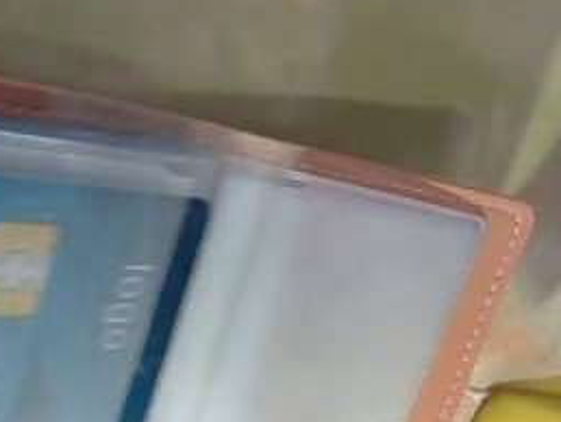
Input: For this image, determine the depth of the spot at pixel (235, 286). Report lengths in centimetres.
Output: It's roughly 11.7cm from the lens.
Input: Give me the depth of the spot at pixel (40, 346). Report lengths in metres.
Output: Its depth is about 0.097m.
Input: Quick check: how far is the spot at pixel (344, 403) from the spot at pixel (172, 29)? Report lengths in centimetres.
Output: Best guess: 7.0cm.
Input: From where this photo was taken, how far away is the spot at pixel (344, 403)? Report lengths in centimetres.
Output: 14.6cm, roughly.
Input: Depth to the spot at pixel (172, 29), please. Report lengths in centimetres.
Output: About 11.1cm.
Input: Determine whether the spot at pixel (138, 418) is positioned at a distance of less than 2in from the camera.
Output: no
